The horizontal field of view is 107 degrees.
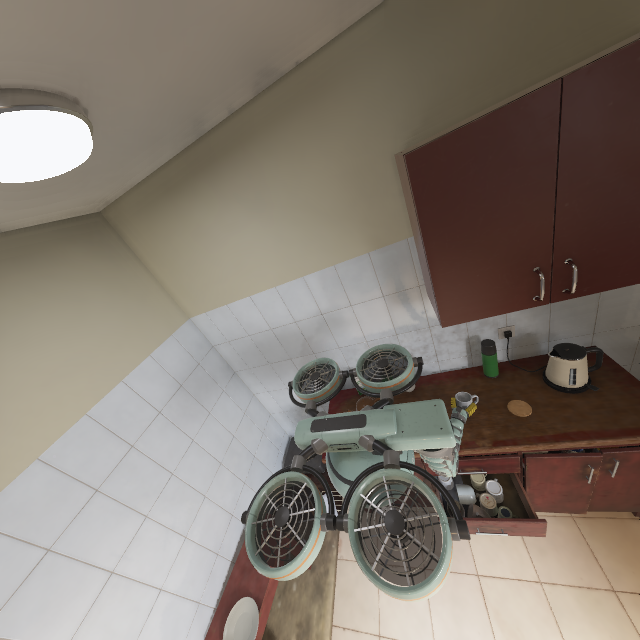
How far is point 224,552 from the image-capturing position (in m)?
1.55

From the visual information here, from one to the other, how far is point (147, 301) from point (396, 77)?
5.649 ft

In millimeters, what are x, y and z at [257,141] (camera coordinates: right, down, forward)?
(-284, -811, 1075)

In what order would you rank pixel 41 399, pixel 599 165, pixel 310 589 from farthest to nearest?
pixel 310 589 > pixel 41 399 > pixel 599 165

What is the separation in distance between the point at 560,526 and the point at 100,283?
301.8 cm

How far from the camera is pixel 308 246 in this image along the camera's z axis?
1.31 metres

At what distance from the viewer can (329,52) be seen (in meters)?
0.88

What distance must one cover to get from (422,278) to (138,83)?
1.30 m

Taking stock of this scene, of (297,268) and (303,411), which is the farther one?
(303,411)

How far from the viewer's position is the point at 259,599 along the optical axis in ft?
4.41

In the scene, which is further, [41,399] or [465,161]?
[41,399]

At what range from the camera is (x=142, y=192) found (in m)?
1.29

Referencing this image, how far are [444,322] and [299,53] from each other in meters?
1.18

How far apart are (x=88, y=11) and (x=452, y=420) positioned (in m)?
1.70

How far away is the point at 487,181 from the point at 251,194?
3.322 feet

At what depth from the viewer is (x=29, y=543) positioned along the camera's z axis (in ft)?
2.91

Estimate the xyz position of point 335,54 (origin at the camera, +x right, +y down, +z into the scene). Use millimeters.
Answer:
(58, -989, 882)

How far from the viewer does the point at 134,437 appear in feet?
4.16

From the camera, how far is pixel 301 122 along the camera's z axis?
39.81 inches

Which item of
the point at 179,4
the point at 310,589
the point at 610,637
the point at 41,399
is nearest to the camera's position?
the point at 179,4

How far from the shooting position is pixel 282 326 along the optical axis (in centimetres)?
166.9

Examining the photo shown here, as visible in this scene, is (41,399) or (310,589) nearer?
(41,399)

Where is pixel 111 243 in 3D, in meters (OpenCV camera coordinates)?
(-1.244, -0.456, 1.412)
